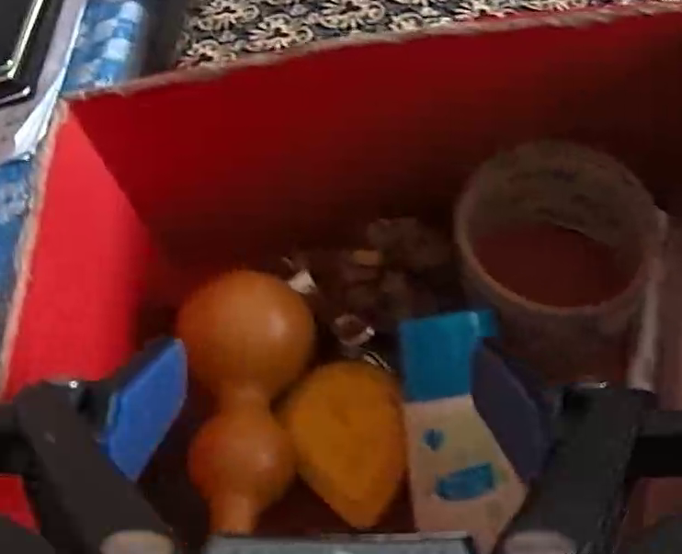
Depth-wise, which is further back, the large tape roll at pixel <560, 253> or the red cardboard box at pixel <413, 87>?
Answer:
large tape roll
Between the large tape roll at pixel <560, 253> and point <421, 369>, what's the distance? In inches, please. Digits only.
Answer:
4.1
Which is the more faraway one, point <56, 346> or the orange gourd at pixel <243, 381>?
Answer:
orange gourd at pixel <243, 381>
